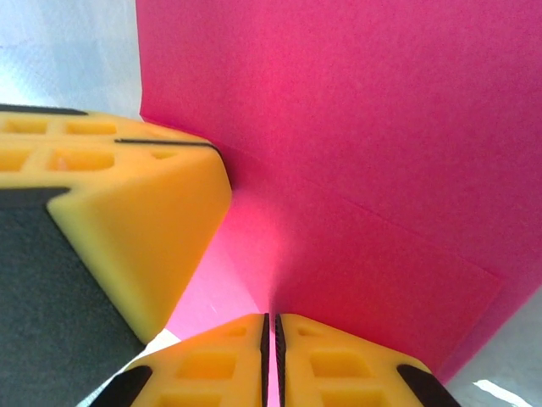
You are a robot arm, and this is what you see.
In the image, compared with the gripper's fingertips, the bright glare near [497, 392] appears lower.
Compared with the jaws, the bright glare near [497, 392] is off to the right.
